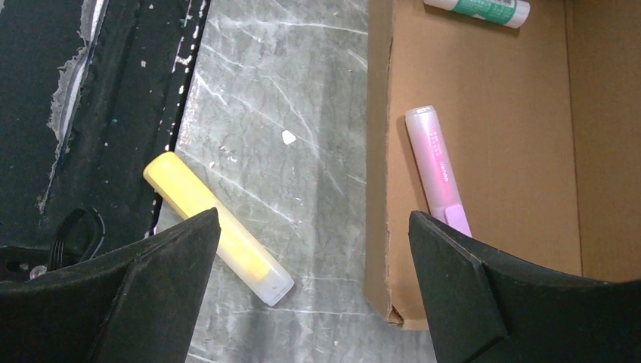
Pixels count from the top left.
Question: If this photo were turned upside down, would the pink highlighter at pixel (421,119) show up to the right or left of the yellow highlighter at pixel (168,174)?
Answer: Left.

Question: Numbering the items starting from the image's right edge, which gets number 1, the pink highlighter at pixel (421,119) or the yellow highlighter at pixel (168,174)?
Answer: The pink highlighter.

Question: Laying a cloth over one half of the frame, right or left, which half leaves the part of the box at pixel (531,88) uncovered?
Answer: Left.

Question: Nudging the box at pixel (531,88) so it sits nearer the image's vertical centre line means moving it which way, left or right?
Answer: Left.

